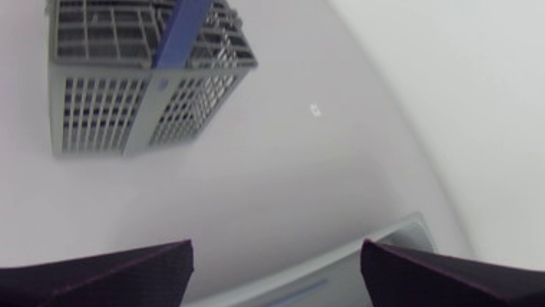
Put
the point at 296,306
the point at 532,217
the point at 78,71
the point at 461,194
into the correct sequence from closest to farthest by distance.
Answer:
the point at 78,71, the point at 296,306, the point at 532,217, the point at 461,194

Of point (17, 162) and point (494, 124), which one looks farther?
point (494, 124)

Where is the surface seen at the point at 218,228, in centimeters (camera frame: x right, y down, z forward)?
(-4.9, 6.8, 28.7)

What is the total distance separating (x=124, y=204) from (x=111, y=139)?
0.178ft

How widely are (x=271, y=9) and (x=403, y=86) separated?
1.029ft

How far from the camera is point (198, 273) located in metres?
0.255

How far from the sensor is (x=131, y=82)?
195 mm

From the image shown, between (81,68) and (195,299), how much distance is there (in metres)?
0.192

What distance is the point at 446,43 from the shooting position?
1.806 feet

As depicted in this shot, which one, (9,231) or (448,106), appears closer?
(9,231)

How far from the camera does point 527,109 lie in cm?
45.0

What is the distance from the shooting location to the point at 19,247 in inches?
7.14

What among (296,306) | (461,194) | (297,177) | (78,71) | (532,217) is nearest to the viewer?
(78,71)

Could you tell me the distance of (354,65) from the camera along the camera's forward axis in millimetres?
617

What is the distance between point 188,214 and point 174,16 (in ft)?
0.565

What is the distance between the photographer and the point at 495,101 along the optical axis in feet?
1.628

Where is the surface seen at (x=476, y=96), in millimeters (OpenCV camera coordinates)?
(384, -110, 523)

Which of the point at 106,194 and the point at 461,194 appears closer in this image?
the point at 106,194

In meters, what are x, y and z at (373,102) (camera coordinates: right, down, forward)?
(0.186, -0.095, 0.579)

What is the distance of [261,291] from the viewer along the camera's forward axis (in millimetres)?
229

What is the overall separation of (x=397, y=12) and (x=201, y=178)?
0.563m

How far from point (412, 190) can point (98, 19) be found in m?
0.499

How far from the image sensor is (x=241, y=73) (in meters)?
0.243
